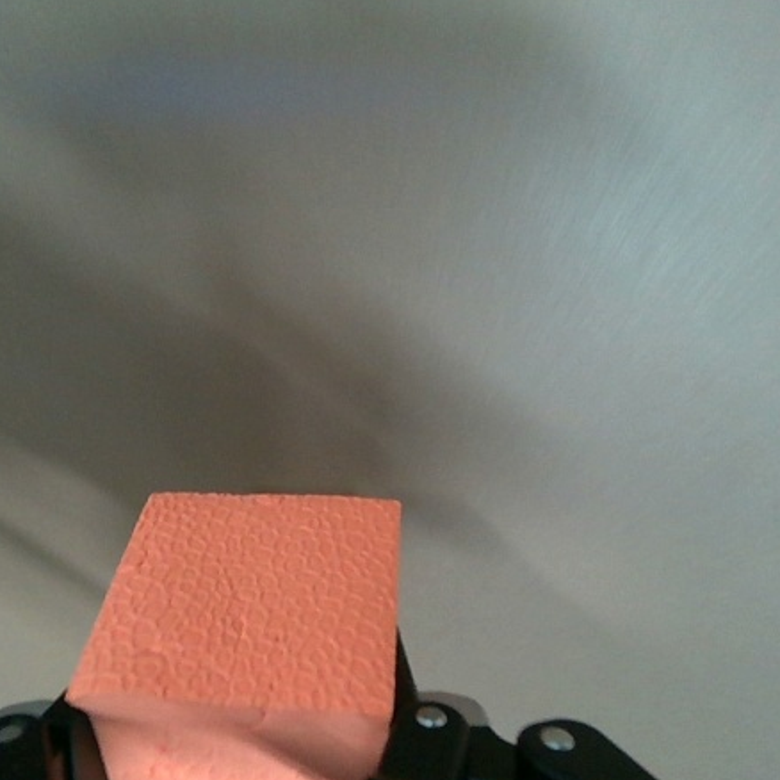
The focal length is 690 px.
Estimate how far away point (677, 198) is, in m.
0.145
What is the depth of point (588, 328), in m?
0.159
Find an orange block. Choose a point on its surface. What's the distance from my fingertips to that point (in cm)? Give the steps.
Where the fingertips would meet: pixel (256, 661), depth: about 16.4 cm
Orange block: pixel (235, 674), depth: about 11.8 cm
Forward = object depth - fingertip depth = 11.8 - 16.4 = -4.6 cm
Right of the fingertips: about 0.0 cm
Down from the fingertips: about -1.5 cm
Distance = sqrt(forward^2 + right^2 + down^2) = sqrt((-4.6)^2 + 0.0^2 + (-1.5)^2) = 4.8 cm
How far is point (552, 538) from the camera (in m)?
0.184
